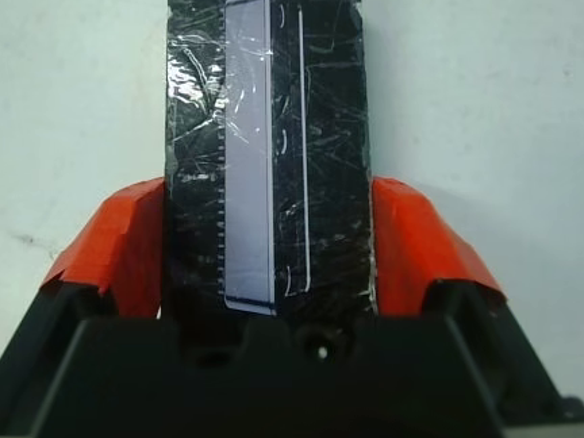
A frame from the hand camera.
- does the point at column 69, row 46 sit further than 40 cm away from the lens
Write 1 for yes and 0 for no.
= 0
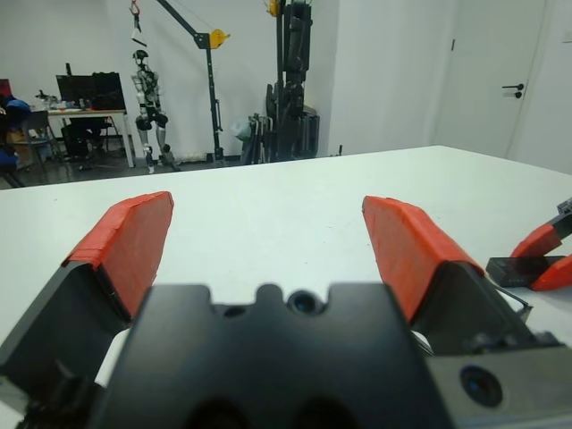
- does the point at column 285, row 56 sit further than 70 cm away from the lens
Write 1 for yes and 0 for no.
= 1
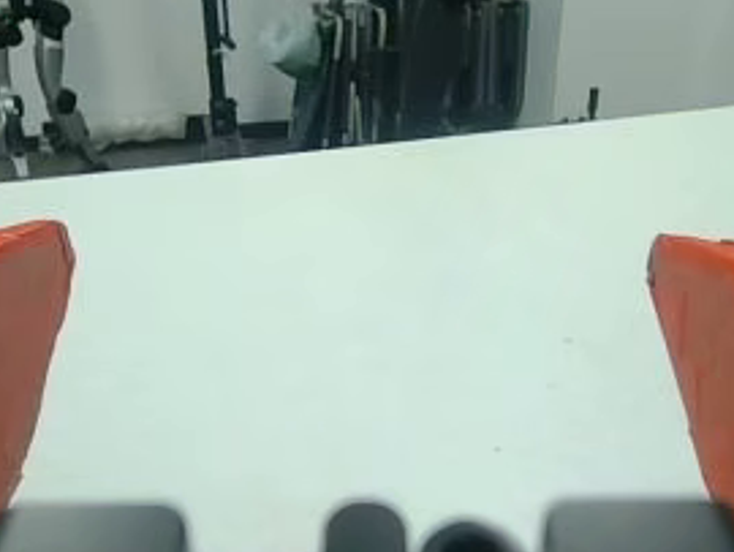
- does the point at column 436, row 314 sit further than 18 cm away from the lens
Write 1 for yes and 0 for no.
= 1
